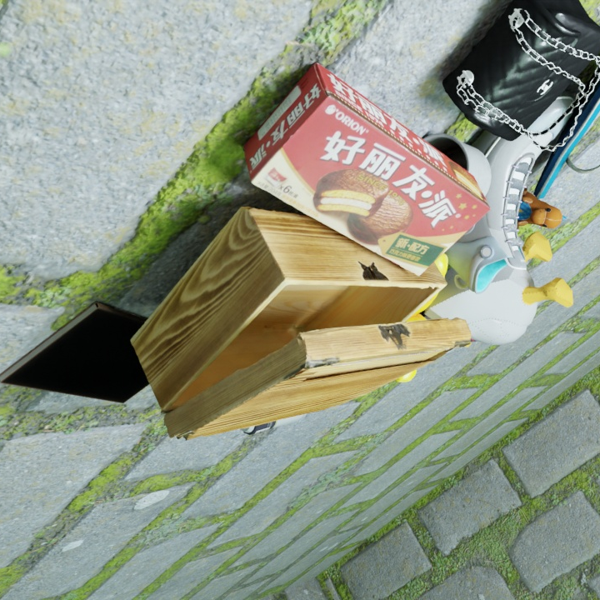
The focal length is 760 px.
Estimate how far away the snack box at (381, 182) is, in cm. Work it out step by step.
Edge pixels: (271, 113), (453, 244)
Physical size ~ 22.3 cm
Apparent size = sqrt((453 - 271)**2 + (244 - 113)**2) = 224 px
Distance = focal length * physical size / apparent size = 760 * 22.3 / 224 = 75.7 cm
